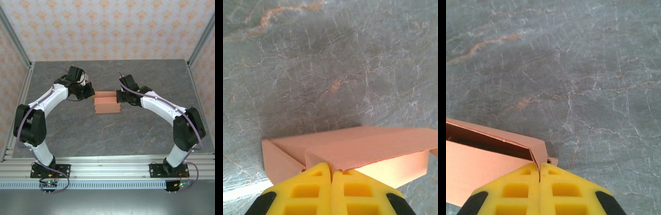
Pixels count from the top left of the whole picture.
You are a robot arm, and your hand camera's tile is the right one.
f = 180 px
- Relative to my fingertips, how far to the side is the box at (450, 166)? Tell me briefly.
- Approximately 5.8cm to the left.
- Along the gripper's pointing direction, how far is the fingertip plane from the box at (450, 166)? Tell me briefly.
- Looks like 1.4cm.
